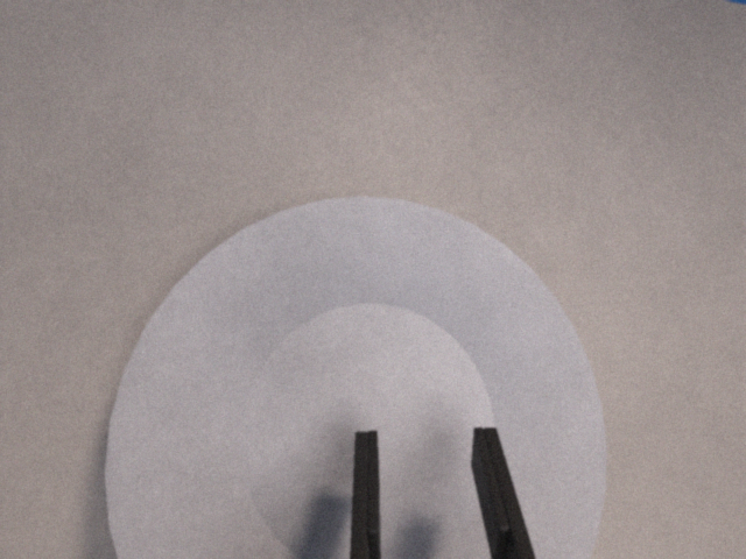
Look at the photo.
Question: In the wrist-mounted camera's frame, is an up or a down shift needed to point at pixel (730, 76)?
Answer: up

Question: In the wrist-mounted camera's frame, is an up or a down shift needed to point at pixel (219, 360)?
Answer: up

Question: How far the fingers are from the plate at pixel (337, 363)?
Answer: 3.6 centimeters

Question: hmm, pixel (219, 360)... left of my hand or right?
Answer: left

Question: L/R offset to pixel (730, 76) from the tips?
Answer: right 15.3 centimeters

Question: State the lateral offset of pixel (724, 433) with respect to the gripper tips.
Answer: right 11.8 centimeters

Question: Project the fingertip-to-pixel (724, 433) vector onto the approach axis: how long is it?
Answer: 3.9 centimeters

